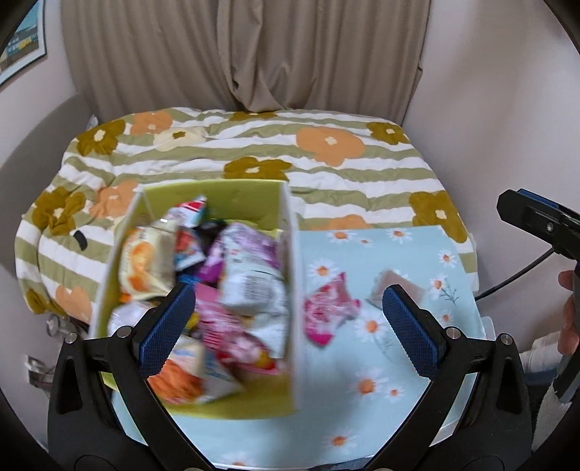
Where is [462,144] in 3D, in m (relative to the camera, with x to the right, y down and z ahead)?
(0.805, -0.361, 0.756)

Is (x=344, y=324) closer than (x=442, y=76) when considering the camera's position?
Yes

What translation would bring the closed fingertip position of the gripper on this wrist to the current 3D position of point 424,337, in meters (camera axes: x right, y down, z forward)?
(0.051, 0.008, -0.067)

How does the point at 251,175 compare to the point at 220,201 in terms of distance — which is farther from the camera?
the point at 251,175

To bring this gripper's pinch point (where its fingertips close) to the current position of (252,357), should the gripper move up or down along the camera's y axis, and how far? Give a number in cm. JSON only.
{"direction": "down", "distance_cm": 12.9}

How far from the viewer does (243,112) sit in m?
1.106

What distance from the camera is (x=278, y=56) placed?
3.058 ft

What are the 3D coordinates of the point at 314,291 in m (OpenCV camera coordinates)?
(0.043, 0.112, 0.350)

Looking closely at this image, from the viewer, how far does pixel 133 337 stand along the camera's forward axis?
0.058 metres

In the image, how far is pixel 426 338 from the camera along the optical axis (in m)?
0.062

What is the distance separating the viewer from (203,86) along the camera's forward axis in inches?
40.88

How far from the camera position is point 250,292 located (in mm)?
207

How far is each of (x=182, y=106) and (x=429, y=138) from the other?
1455 millimetres

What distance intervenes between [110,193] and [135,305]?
80.4 centimetres

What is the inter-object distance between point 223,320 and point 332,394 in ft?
0.632

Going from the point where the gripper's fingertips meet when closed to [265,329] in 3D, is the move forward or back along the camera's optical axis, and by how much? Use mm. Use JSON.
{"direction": "forward", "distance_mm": 91}

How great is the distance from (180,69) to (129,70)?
33.3cm

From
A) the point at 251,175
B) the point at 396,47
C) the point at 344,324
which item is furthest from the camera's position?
the point at 396,47

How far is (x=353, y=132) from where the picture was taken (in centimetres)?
100.0

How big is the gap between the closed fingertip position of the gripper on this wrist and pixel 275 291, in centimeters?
11.1

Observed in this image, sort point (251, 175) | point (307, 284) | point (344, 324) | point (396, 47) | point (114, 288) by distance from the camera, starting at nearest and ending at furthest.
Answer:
1. point (114, 288)
2. point (344, 324)
3. point (307, 284)
4. point (251, 175)
5. point (396, 47)

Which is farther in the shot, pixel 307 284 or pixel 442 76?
pixel 442 76

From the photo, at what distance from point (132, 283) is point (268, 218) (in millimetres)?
242

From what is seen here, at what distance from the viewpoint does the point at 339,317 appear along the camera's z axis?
11.06 inches

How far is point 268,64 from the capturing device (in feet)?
3.131

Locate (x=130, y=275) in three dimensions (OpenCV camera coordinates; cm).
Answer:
(-19.0, 6.4, 21.3)

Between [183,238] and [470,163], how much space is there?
3.571ft
